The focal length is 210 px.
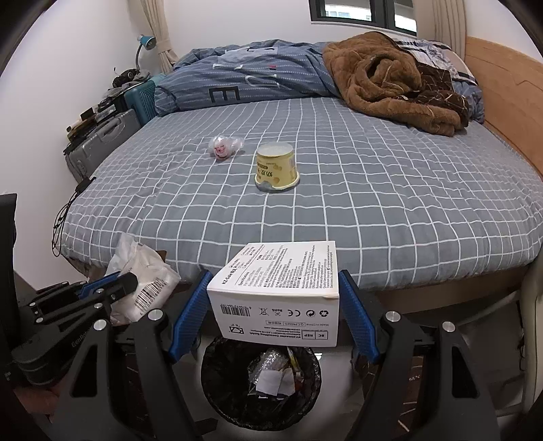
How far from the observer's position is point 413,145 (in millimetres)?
485

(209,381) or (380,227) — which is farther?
(209,381)

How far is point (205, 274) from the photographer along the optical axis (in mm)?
107

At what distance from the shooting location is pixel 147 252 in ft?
0.583

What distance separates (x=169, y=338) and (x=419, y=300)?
1.557 ft

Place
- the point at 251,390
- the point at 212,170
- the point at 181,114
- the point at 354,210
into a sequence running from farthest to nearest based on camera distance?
the point at 181,114 → the point at 251,390 → the point at 212,170 → the point at 354,210

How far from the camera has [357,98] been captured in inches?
27.07

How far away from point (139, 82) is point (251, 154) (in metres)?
1.123

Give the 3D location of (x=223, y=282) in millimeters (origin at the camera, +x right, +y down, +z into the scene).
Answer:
(-29, 33, 107)

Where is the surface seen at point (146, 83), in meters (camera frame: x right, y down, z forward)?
(-0.804, -0.847, 0.890)

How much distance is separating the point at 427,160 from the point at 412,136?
15.9 centimetres

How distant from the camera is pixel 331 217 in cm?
31.5

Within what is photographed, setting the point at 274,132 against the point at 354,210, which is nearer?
the point at 354,210

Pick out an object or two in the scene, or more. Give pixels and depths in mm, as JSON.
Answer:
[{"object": "bed", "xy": [373, 190], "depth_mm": 354}, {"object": "bin", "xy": [261, 379], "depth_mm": 477}, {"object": "white box", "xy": [276, 292], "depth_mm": 97}]

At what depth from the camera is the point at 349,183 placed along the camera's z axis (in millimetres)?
376

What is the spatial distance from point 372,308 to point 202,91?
111.9 cm

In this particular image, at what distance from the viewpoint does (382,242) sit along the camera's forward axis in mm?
284

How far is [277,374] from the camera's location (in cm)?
48.1
